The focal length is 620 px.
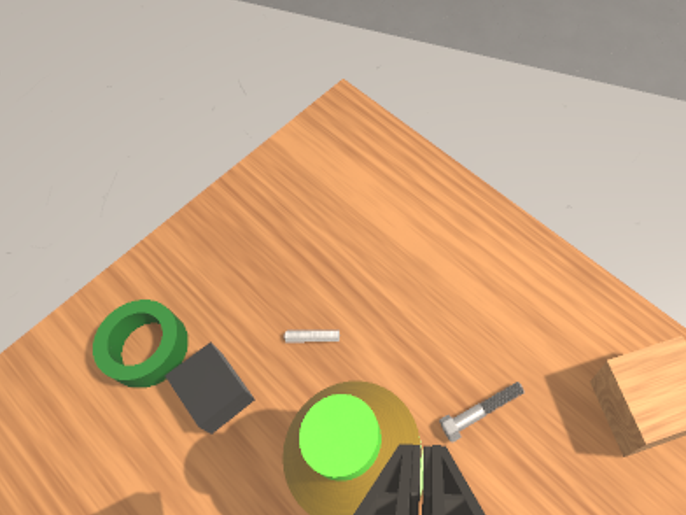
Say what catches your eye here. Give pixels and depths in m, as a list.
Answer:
- bolt (478, 412): 0.349 m
- bottle (343, 447): 0.241 m
- block (655, 396): 0.305 m

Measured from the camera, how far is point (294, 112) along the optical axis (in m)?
0.47

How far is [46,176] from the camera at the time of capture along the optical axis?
0.48 meters

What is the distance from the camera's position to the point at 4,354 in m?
0.42

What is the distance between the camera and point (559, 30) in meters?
1.32

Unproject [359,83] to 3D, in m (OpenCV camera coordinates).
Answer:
(0.013, -0.135, 0.476)

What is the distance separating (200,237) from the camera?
0.44 m

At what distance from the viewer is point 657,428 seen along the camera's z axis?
0.30 meters

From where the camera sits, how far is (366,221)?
423 millimetres

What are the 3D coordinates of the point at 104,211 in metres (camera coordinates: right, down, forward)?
(-0.163, -0.034, 0.456)

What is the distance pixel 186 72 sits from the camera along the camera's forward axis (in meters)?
0.50
